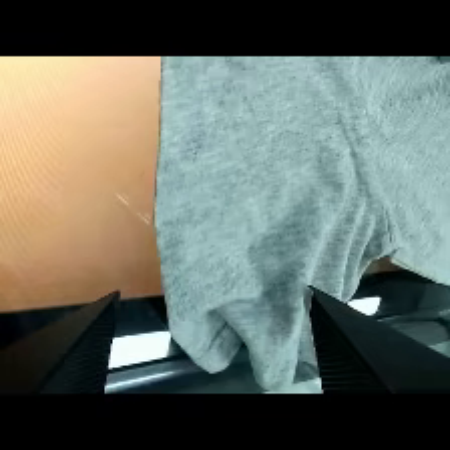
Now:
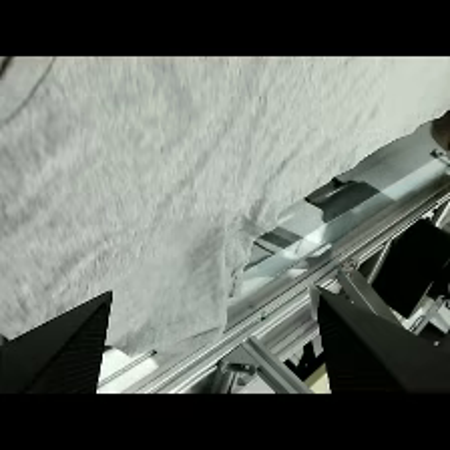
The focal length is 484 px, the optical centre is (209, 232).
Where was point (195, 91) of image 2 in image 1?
[446, 98]
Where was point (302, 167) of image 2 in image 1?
out of view
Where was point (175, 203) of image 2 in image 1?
[395, 216]
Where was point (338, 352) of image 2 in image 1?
on the gripper
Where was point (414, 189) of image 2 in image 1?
out of view
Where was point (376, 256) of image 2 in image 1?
out of view
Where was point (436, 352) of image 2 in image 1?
on the gripper
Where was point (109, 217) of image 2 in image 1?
[351, 198]
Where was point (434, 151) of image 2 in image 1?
out of view
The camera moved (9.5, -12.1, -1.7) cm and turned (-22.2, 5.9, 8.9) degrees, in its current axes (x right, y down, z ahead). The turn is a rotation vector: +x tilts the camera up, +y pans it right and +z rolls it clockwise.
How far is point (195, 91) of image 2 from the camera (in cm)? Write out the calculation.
Match in image 1: (446, 98)
Lens distortion: small
Without the rotation = (446, 98) rotated by (22.2, -5.9, -8.9) degrees = (389, -169)
Disparity in y = -169 − 91 = -260 px
Pixels from centre = -169 − 232 = -401 px
Depth = (focal length × move down − pixels from centre × move ahead) ÷ disparity = (484 × (-12.1) − (-401) × (-1.7)) ÷ (-260) = (-5856.4 − 681.7) ÷ (-260) = -6538.1 ÷ (-260) = 25.1 cm
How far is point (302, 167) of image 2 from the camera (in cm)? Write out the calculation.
Match in image 1: out of view, so can't triangulate
Depth ≈ 38.7 cm
